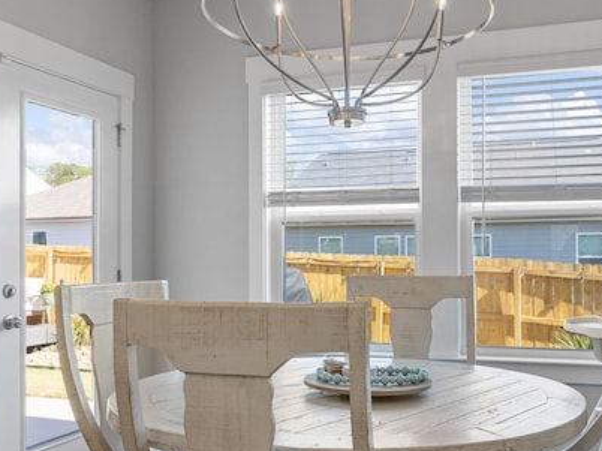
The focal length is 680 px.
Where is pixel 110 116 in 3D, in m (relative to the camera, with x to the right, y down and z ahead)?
(-0.99, -0.57, 3.70)

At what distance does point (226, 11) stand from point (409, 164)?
1376 millimetres

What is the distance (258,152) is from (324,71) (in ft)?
1.84

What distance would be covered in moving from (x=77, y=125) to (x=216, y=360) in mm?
2635

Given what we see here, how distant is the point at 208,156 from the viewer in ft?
12.9

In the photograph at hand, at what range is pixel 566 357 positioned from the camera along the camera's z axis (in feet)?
10.3

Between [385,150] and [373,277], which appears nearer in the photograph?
[373,277]

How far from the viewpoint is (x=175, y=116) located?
4.02 meters

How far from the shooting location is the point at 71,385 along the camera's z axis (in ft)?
5.87

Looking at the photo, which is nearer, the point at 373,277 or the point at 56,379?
the point at 373,277

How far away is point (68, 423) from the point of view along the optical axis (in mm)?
3357

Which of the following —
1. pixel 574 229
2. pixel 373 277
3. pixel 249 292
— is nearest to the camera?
pixel 373 277

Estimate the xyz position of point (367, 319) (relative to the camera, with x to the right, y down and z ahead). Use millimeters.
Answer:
(108, 153, 1098)

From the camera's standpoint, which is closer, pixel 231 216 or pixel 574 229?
pixel 574 229

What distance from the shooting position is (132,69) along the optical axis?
153 inches

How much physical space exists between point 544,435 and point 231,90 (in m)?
2.87

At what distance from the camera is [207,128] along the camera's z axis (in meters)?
3.93

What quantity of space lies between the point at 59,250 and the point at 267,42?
5.10 feet

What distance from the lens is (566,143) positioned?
3.18m

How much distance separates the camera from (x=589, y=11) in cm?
316

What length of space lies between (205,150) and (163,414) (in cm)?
249

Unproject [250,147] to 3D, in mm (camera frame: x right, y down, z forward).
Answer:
(-269, -424, 3793)

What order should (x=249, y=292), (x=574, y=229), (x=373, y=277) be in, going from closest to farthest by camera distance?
(x=373, y=277) → (x=574, y=229) → (x=249, y=292)
